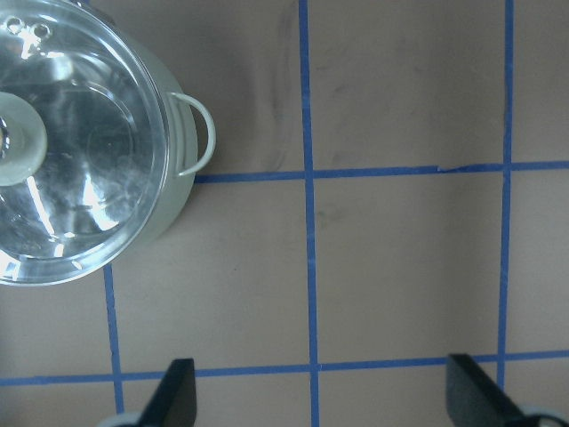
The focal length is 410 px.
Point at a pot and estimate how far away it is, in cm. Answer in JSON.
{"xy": [100, 164], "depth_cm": 43.3}
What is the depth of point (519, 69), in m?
0.476
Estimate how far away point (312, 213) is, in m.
0.490
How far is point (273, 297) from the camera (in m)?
0.501
